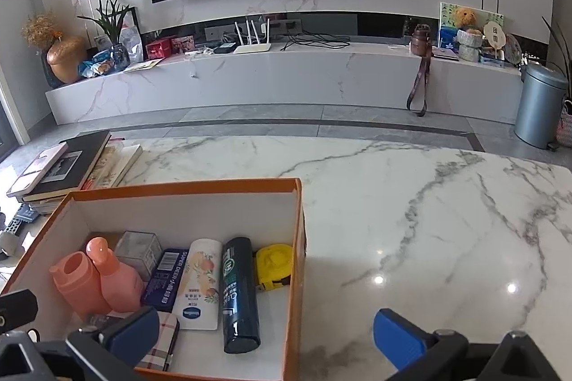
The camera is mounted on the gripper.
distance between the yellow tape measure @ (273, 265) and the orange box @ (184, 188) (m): 0.131
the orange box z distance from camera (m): 0.354
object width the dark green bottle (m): 0.036
